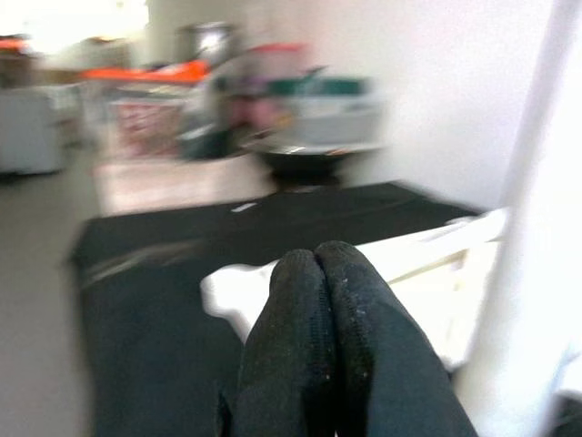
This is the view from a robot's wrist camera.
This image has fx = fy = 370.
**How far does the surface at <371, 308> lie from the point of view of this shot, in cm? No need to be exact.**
6 cm

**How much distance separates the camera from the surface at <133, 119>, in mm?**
1106 mm

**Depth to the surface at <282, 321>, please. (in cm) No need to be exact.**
7 cm

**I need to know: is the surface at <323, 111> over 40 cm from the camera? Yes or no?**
Yes

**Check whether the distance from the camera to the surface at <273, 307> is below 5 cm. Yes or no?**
No

